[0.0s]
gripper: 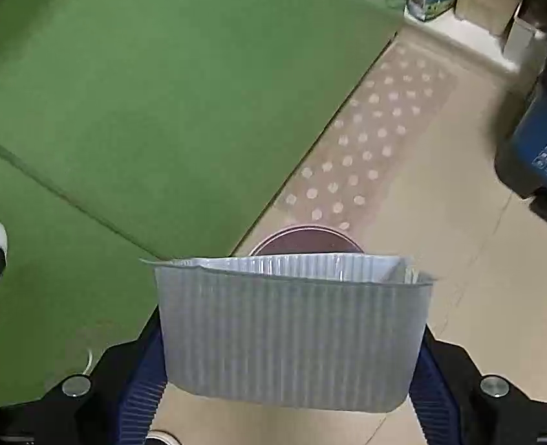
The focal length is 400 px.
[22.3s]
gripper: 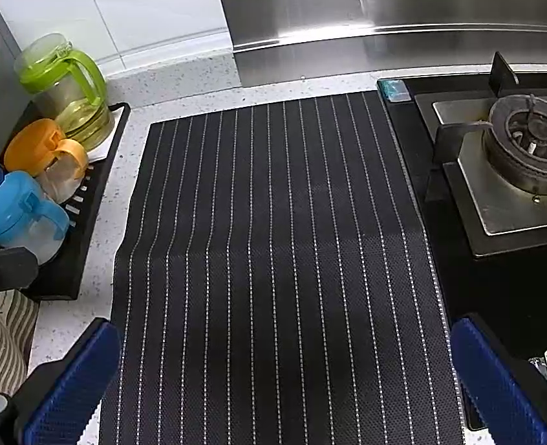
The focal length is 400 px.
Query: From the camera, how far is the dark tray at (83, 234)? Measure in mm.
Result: 415 mm
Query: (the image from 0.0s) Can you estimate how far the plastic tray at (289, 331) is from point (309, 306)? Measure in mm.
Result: 8 mm
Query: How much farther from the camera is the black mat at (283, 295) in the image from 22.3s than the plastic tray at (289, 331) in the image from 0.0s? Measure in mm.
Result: 247 mm
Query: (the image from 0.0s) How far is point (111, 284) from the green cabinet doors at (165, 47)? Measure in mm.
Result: 312 mm
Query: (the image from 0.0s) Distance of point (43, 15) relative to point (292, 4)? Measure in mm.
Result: 357 mm
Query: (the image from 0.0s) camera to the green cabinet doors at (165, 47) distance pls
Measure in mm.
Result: 341 mm
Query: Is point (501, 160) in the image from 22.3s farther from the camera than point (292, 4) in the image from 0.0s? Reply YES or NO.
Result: NO
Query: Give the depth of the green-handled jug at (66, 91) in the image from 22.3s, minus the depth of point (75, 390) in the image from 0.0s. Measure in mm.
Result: 362 mm
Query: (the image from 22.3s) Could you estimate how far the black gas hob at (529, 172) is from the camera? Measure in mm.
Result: 328 mm
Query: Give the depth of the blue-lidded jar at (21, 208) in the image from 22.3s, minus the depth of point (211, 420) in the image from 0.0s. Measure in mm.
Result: -437 mm
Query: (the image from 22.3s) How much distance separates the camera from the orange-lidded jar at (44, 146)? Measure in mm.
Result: 389 mm
